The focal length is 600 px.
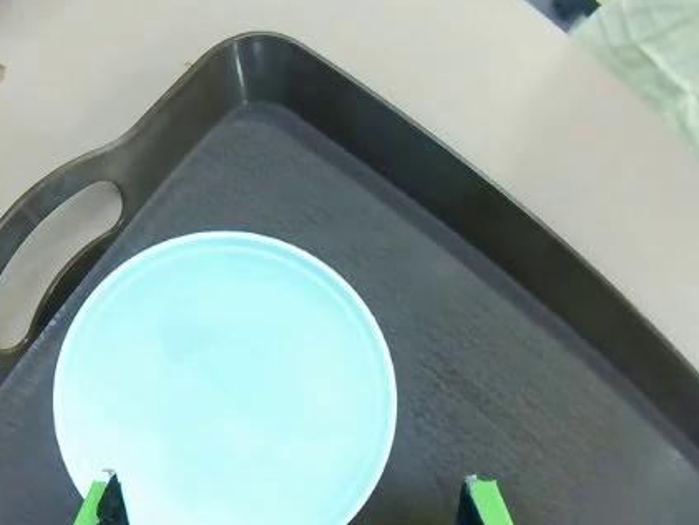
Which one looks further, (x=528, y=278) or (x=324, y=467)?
(x=528, y=278)

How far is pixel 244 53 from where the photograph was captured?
0.844 ft

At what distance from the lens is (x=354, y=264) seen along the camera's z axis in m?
0.263

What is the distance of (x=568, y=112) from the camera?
320 mm

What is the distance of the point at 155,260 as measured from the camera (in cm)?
18.8

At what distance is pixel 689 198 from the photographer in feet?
1.079

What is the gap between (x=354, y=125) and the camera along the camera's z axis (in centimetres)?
26.5

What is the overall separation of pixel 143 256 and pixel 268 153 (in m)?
0.097

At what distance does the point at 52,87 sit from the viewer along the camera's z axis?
25.5 cm

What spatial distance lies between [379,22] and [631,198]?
0.168 metres

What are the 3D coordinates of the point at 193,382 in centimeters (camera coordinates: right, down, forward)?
(-5.0, 3.9, 18.7)

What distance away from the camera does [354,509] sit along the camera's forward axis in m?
0.182

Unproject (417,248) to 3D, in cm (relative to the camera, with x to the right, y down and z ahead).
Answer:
(3.1, -0.7, 27.2)

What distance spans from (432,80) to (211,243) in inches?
6.52

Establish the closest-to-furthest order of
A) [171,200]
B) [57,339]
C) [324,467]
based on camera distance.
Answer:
[324,467] → [57,339] → [171,200]

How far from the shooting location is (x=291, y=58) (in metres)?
0.258

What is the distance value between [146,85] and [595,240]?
9.33 inches

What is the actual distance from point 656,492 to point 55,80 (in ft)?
1.202

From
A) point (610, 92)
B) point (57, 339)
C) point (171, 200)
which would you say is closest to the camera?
point (57, 339)

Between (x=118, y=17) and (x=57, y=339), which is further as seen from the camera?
(x=118, y=17)

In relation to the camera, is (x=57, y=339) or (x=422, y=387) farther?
(x=422, y=387)

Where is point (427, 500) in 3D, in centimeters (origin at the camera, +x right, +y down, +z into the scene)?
(3.5, 10.1, 24.4)

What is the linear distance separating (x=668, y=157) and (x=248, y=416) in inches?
11.58
